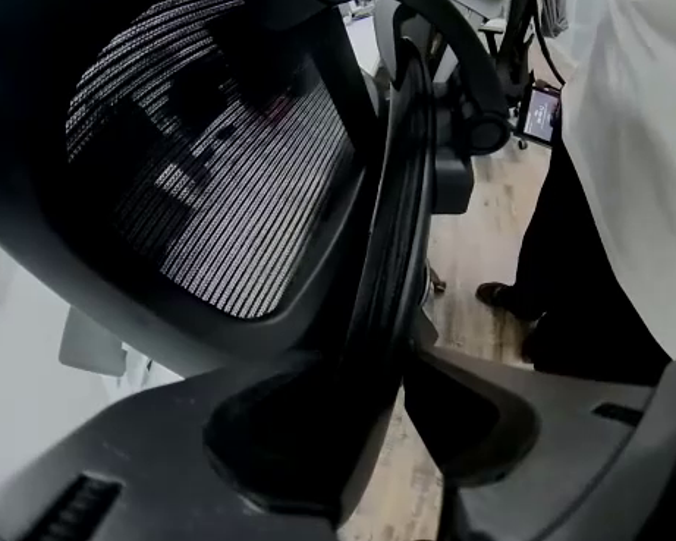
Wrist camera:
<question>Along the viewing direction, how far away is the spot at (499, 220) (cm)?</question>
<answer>108.4 cm</answer>
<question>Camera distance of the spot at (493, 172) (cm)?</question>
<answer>117.7 cm</answer>
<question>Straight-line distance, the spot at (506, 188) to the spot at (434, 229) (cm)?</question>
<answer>56.8 cm</answer>
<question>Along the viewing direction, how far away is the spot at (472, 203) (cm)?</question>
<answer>119.0 cm</answer>
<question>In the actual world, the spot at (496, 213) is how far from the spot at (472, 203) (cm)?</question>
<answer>16.3 cm</answer>
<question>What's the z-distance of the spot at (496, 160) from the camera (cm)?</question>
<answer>118.8 cm</answer>
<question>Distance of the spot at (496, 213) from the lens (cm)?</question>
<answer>110.3 cm</answer>
